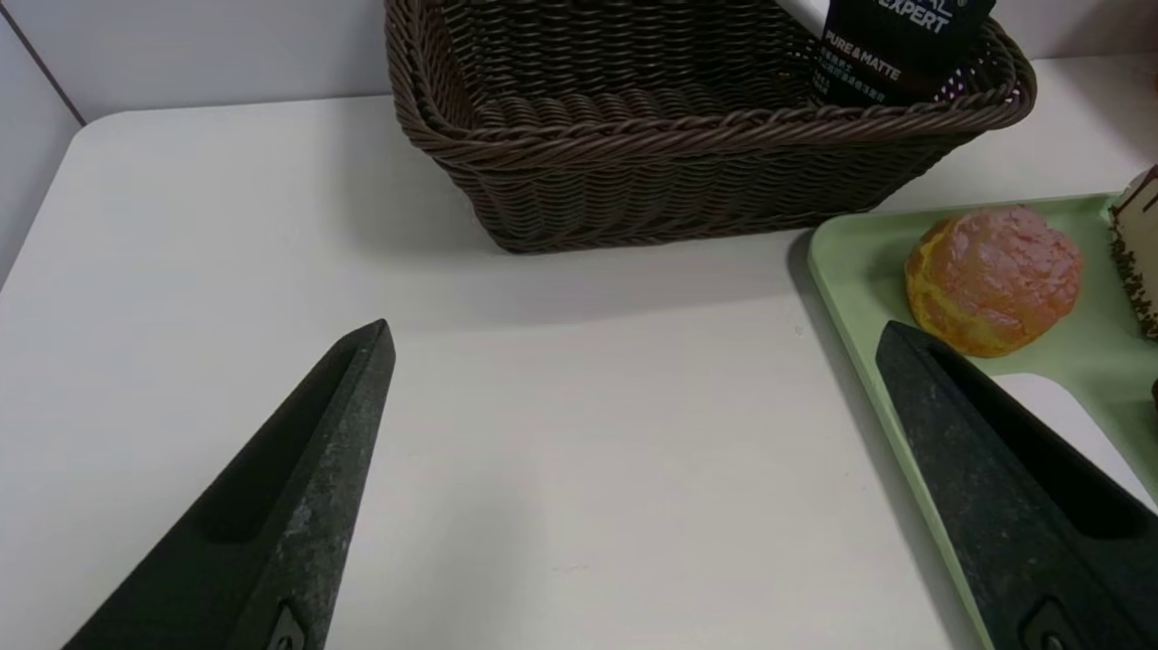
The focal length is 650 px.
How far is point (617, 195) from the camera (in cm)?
31.0
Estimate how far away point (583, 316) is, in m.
0.334
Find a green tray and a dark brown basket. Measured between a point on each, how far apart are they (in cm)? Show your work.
Green tray: at (1091, 355), depth ≈ 32.6 cm
Dark brown basket: at (728, 164), depth ≈ 29.8 cm
Offset in the image plane ≈ 21.0 cm
Depth offset = 32.6 - 29.8 = 2.8 cm
Total distance = √(offset in the image plane² + depth offset²) = √(21.0² + 2.8²) = 21.2 cm
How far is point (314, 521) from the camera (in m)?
0.082
